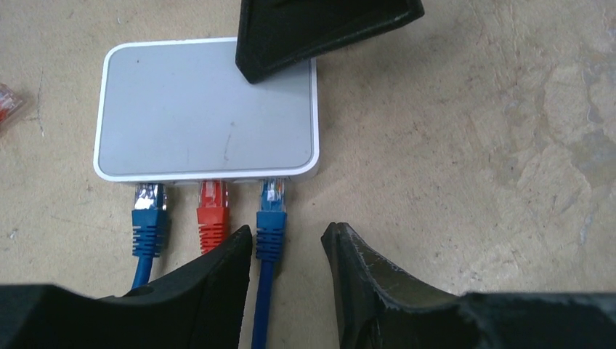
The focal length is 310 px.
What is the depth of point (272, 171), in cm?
13.9
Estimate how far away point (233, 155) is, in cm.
14.0
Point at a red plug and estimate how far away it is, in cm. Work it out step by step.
Location: (212, 211)
Opposite edges: (197, 217), (228, 217)
Size in pixels = 228 - 197 = 31 px
Real size ≈ 1.4 cm
Distance = focal length × real size / size in pixels = 310 × 1.4 / 31 = 14.0 cm
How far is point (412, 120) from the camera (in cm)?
16.3
